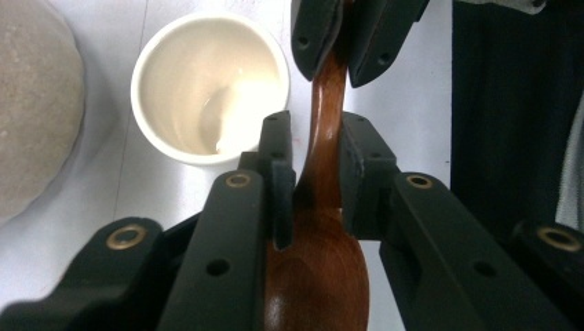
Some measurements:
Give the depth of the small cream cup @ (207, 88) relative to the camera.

0.162 m

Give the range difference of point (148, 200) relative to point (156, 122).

0.058 m

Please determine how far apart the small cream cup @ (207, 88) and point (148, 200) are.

0.078 m

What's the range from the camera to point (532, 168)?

0.238 m

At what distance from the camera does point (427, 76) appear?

0.186 m

